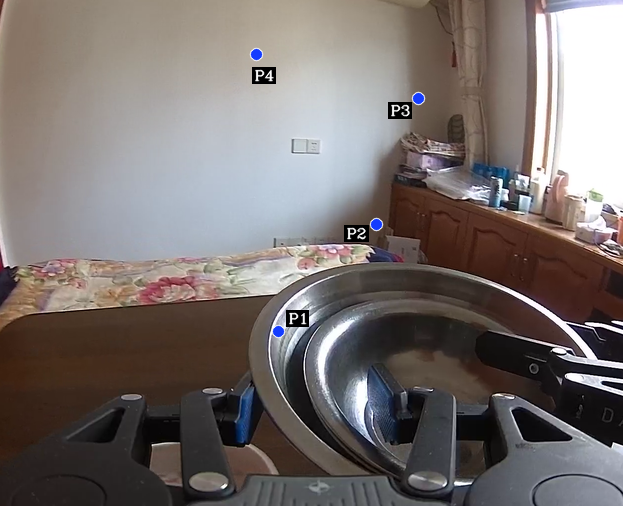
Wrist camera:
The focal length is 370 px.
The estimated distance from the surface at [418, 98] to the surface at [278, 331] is 238 cm.
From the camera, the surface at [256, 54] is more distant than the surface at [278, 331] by 169 cm.
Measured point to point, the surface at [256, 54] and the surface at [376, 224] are 127 cm apart.
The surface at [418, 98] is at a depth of 218 cm.
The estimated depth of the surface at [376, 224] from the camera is 236 cm.
